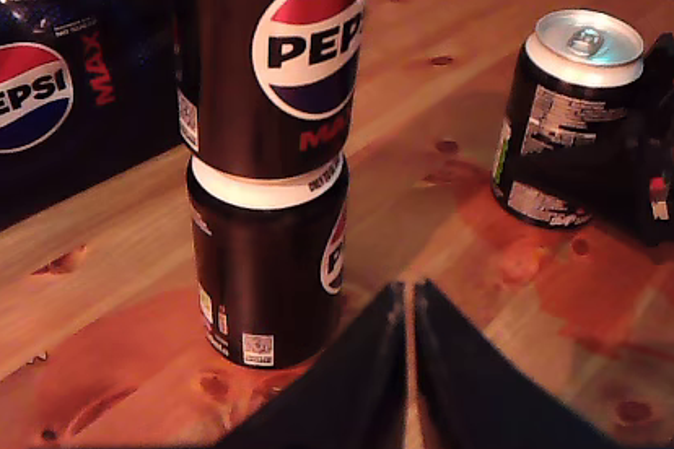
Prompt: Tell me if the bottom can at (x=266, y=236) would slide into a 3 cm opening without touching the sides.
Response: No.

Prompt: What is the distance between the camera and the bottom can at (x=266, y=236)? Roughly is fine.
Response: 28 cm.

